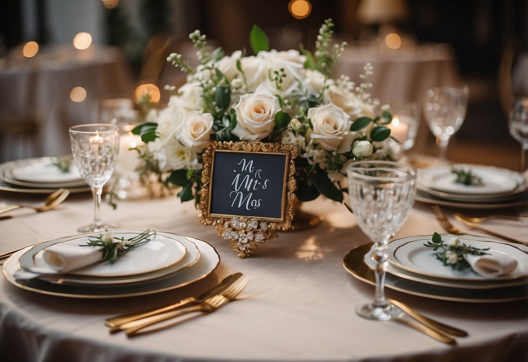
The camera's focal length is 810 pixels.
Prompt: Given the stemmed glass at (380, 216) and the navy sign card at (248, 190), return the one closer to the camera.
[a] the navy sign card
[b] the stemmed glass
Response: [b]

Prompt: will need to grip the navy sign card at (248, 190), how wide is it
[a] 7.6 cm
[b] 13.9 cm
[c] 4.1 cm
Response: [b]

Prompt: I'd like the real length of the white dinner plate at (121, 266), please.
[a] 22.4 cm
[b] 6.0 cm
[c] 11.6 cm
[d] 3.1 cm
Response: [a]

Prompt: I'd like the real length of the stemmed glass at (380, 216), please.
[a] 30.9 cm
[b] 19.2 cm
[c] 12.0 cm
Response: [b]

Prompt: In three-dimensional space, how far apart are the stemmed glass at (380, 216) and the gold knife at (172, 306)?
[a] 27.9 cm
[b] 95.2 cm
[c] 51.5 cm
[d] 15.1 cm
Response: [a]

Prompt: Next: overall length of the gold fork at (197, 308).
[a] 18.6 cm
[b] 9.8 cm
Response: [a]

Prompt: Where along the depth axis is the white dinner plate at (121, 266), counting from the camera?
[a] 63.9 cm
[b] 107.8 cm
Response: [b]

